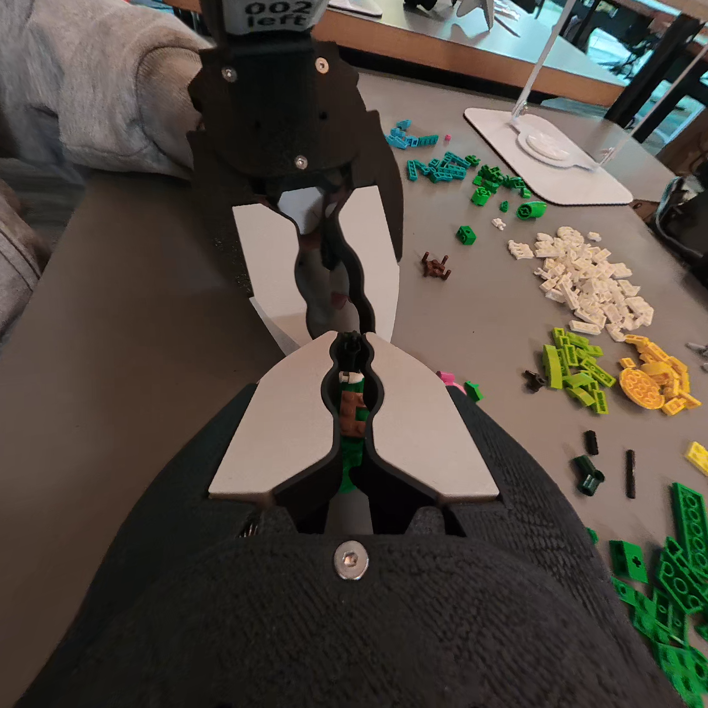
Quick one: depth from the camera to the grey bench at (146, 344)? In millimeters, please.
around 167 mm
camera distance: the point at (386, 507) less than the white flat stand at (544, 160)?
yes
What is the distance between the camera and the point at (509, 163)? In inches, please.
around 14.7 in
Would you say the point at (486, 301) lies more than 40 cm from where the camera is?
no
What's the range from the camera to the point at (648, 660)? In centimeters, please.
around 4.3 cm
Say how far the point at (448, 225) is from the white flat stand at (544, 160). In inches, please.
around 9.0 in
